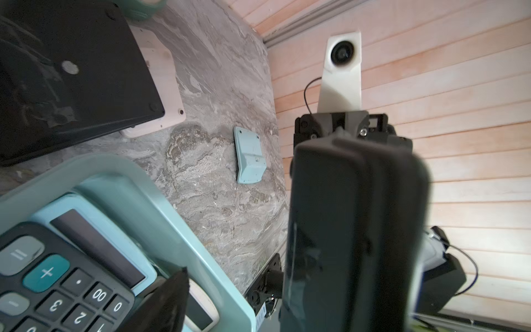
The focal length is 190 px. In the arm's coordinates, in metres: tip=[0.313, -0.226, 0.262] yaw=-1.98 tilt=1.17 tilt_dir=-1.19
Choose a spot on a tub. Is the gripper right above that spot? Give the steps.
Tub: at (198, 246)
Going straight down, the gripper lands at: (116, 251)
Offset right in the image ≈ 0.050 m
Offset up in the image ≈ 0.002 m
Image right, in the arm's axes = (cos(yaw), sin(yaw)) = (cos(-1.98), sin(-1.98)) = (-0.398, -0.917)
Image up, in the arm's axes = (-sin(yaw), cos(yaw)) = (0.917, -0.398)
Move = offset right * image right + offset up * image up = 0.050 * (-0.398, -0.917) + 0.002 * (0.917, -0.398) = (-0.018, -0.047) m
New position = tip + move = (0.313, -0.226) + (-0.018, -0.047) = (0.295, -0.273) m
Length of the move = sqrt((-0.018)^2 + (-0.047)^2) = 0.050 m
Lined up (within 0.02 m)? 0.050 >= 0.02, so no
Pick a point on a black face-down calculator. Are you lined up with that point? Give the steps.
Black face-down calculator: at (72, 71)
Going straight down, the gripper lands at: (116, 251)
Offset right in the image ≈ -0.052 m
Offset up in the image ≈ 0.165 m
Image right, in the arm's axes = (cos(yaw), sin(yaw)) = (cos(-1.98), sin(-1.98)) = (-0.398, -0.917)
Image up, in the arm's axes = (-sin(yaw), cos(yaw)) = (0.917, -0.398)
Move = offset right * image right + offset up * image up = -0.052 * (-0.398, -0.917) + 0.165 * (0.917, -0.398) = (0.172, -0.018) m
New position = tip + move = (0.313, -0.226) + (0.172, -0.018) = (0.485, -0.244) m
Length of the move = sqrt(0.172^2 + (-0.018)^2) = 0.173 m
Lined up (within 0.02 m)? 0.173 >= 0.02, so no
